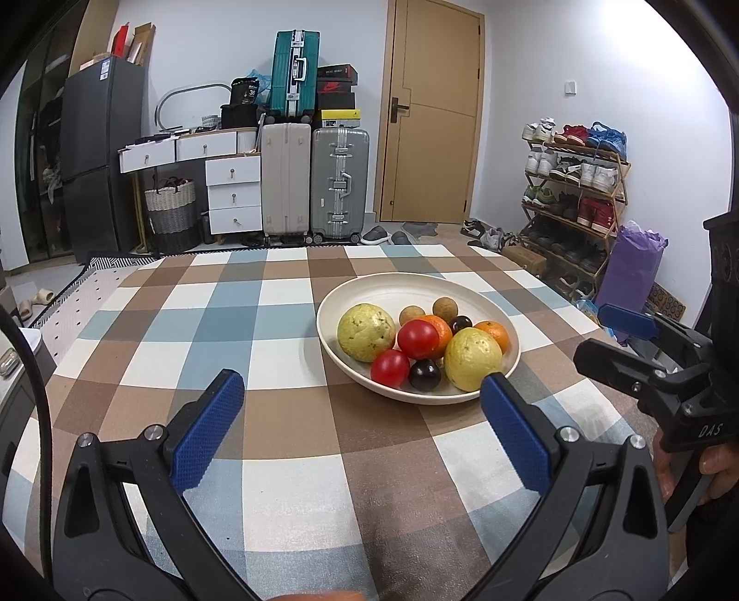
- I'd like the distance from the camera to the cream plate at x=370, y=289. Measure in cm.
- 33 cm
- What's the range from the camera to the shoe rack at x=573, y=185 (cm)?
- 116 cm
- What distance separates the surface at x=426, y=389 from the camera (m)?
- 0.21 m
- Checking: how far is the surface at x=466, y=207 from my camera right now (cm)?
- 249 cm
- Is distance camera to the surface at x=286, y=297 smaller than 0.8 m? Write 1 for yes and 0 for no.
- 1
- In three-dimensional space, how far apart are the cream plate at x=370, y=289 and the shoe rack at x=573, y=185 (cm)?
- 153 cm
